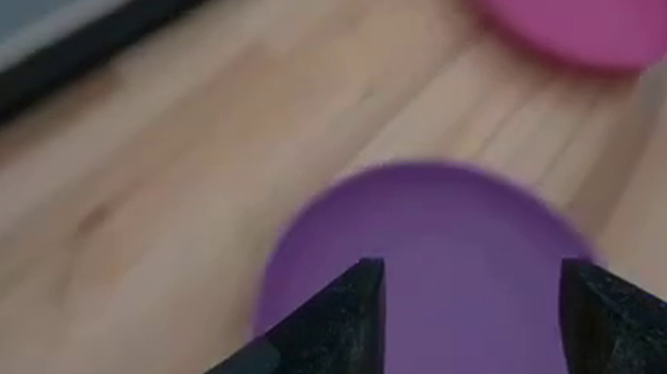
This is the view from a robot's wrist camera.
- For the log: distance between the spot at 570,232 and the spot at 558,332, in centimetres? Leave out the unit.
= 5.5
- Would you say the spot at 570,232 lies more than 66cm from where the camera is?
= No.
- depth of the spot at 24,6
[centimetres] Leave out the unit.
= 142.1
- Calculate the distance from the spot at 525,357 to the spot at 24,6. [centimetres] Leave out the unit.
= 140.6
- I want to know how far the spot at 533,193 is from the camera. [centimetres] Leave out the unit.
= 38.0
- how far away is the spot at 116,320 from the camera in this shot
[centimetres] Leave out the unit.
= 30.1
- depth of the spot at 558,332
[centimetres] Leave out the unit.
= 32.9
